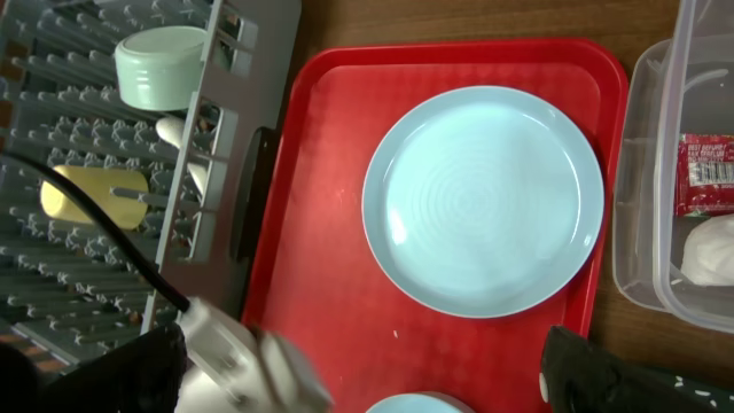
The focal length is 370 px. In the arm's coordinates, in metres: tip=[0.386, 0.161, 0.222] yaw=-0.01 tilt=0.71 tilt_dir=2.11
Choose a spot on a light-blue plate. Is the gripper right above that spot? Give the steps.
Light-blue plate: at (483, 196)
Spot straight below the gripper: (478, 292)
Gap right in the image ~ 0.006 m
Gap up in the image ~ 0.077 m
Image right, in the arm's axes = (cos(yaw), sin(yaw)) = (cos(-0.01), sin(-0.01)) = (1.000, -0.010)
Image up, in the arm's axes = (-sin(yaw), cos(yaw)) = (0.010, 1.000)
Move = gap right * image right + gap up * image up = 0.006 * (1.000, -0.010) + 0.077 * (0.010, 1.000) = (0.007, 0.077) m
Goal = tip + move = (0.386, 0.161) + (0.007, 0.077) = (0.393, 0.238) m
Distance to move = sqrt(0.007**2 + 0.077**2) = 0.077 m
Lined up (within 0.02 m)? 0.077 >= 0.02, so no
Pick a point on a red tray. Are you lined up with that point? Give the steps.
Red tray: at (385, 348)
Spot straight below the gripper: (478, 292)
Gap right in the image ~ -0.081 m
Gap up in the image ~ -0.051 m
Image right, in the arm's axes = (cos(yaw), sin(yaw)) = (cos(-0.01), sin(-0.01)) = (1.000, -0.010)
Image up, in the arm's axes = (-sin(yaw), cos(yaw)) = (0.010, 1.000)
Move = gap right * image right + gap up * image up = -0.081 * (1.000, -0.010) + (-0.051) * (0.010, 1.000) = (-0.082, -0.050) m
Goal = tip + move = (0.386, 0.161) + (-0.082, -0.050) = (0.304, 0.111) m
Distance to move = sqrt((-0.082)**2 + (-0.050)**2) = 0.096 m
Lined up (within 0.02 m)? 0.096 >= 0.02, so no
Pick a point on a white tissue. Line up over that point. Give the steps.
White tissue: at (707, 269)
Spot straight below the gripper: (478, 292)
Gap right in the image ~ 0.135 m
Gap up in the image ~ 0.019 m
Image right, in the arm's axes = (cos(yaw), sin(yaw)) = (cos(-0.01), sin(-0.01)) = (1.000, -0.010)
Image up, in the arm's axes = (-sin(yaw), cos(yaw)) = (0.010, 1.000)
Move = gap right * image right + gap up * image up = 0.135 * (1.000, -0.010) + 0.019 * (0.010, 1.000) = (0.135, 0.018) m
Goal = tip + move = (0.386, 0.161) + (0.135, 0.018) = (0.521, 0.179) m
Distance to move = sqrt(0.135**2 + 0.018**2) = 0.136 m
Lined up before the move (within 0.02 m)? 0.136 >= 0.02, so no
